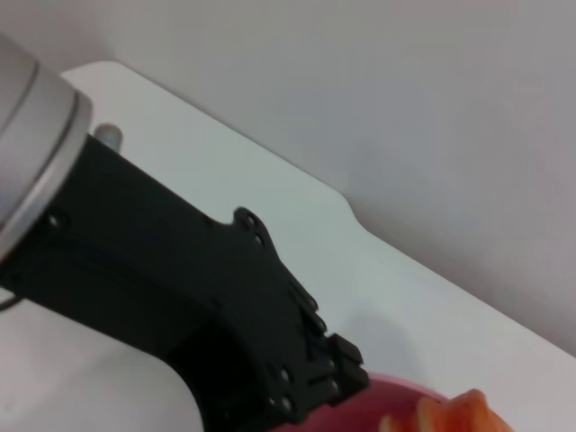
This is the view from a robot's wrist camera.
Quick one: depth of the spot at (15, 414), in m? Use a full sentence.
Along the camera's viewing axis, the spot at (15, 414) is 0.323 metres out.

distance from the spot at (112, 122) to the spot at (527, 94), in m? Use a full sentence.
The spot at (112, 122) and the spot at (527, 94) sit about 0.405 metres from each other.

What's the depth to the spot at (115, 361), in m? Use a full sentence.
The spot at (115, 361) has a depth from the camera of 0.354 metres.

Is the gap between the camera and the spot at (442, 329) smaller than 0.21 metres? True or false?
False.

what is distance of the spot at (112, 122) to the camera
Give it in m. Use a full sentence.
The scene depth at the spot at (112, 122) is 0.569 metres.

